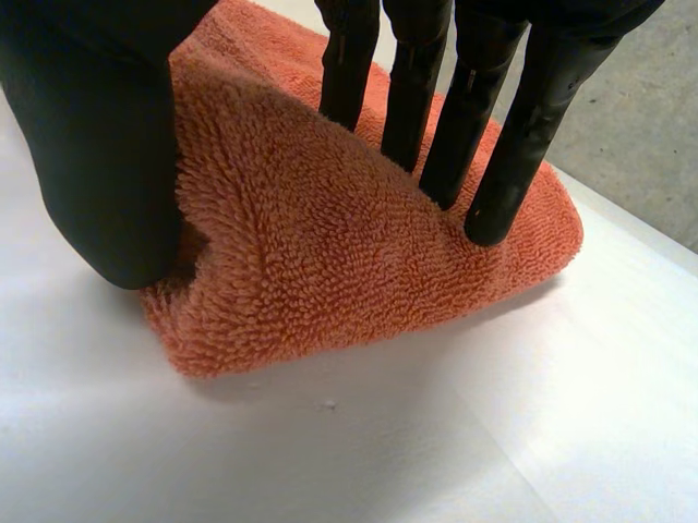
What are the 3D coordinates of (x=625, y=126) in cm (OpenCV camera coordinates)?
(37.7, -17.6, 57.2)

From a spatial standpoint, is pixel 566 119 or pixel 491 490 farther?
pixel 566 119

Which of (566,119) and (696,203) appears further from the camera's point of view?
(566,119)

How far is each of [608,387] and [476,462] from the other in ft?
0.267

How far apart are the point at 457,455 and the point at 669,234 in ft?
1.872

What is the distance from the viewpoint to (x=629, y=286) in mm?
271

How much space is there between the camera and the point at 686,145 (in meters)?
0.521

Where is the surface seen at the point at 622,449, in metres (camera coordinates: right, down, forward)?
(0.088, 0.061, 0.136)

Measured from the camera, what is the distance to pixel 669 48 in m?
0.533

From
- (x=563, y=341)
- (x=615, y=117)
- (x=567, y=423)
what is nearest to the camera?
(x=567, y=423)

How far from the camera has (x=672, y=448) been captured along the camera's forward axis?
14.5cm

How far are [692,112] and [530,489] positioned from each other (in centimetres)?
59.9

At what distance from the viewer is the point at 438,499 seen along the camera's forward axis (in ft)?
0.333

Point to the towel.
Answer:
(360, 251)

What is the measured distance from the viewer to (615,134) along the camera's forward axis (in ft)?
1.909

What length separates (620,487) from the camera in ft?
0.403

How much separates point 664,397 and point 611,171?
50.8 cm

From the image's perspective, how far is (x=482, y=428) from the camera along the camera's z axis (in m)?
0.124
